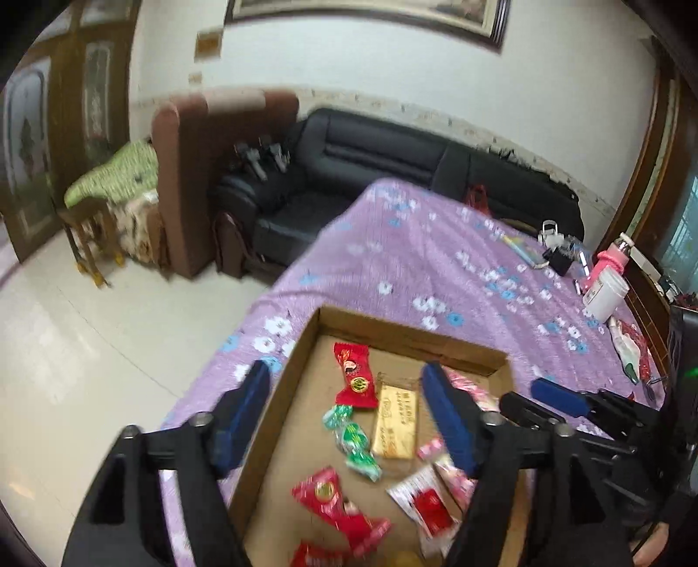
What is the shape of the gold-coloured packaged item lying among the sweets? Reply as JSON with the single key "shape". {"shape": "rectangular"}
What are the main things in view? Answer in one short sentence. A cardboard box of wrapped snacks sits on a purple floral cloth, with a black sofa, a brown armchair, a wooden stool and a pink bottle also in view.
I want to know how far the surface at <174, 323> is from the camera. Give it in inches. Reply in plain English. Approximately 42.2 inches.
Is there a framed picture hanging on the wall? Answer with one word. Yes
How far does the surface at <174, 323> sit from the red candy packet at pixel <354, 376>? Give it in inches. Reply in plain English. About 47.0 inches, straight-line.
